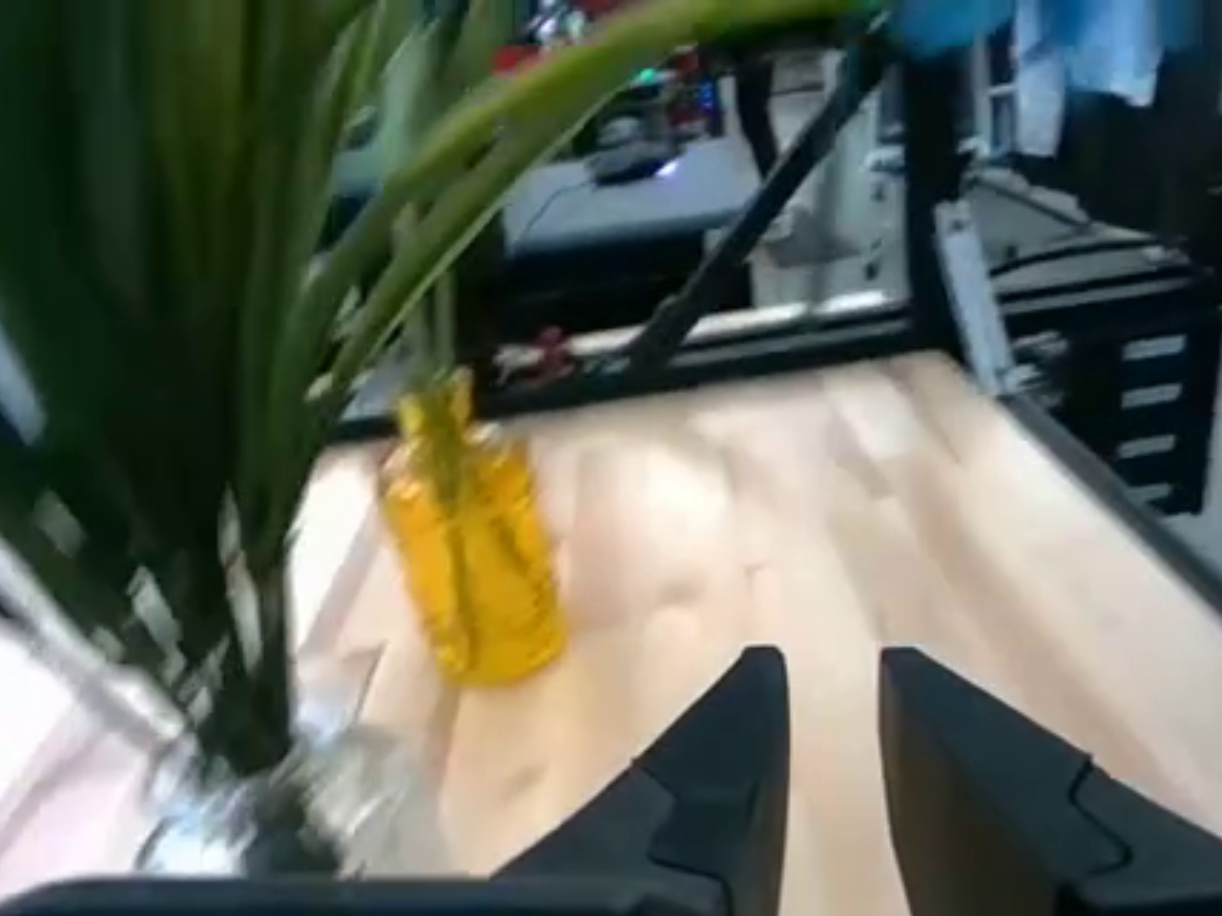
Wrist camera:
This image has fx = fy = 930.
**Do you think the yellow vase is narrow enough for the gripper fingers if they open to 100 mm? (Y/N)**
Y

**The yellow vase is where the green plant needs to go. Does it have to move closer to the camera or farther from the camera?**
Farther

**To get to the green plant, what vertical direction in the photo does the yellow vase need to move in?**
Up

**Please say which way the green plant must be moved horizontally for it to be centred in this photo.**
Right

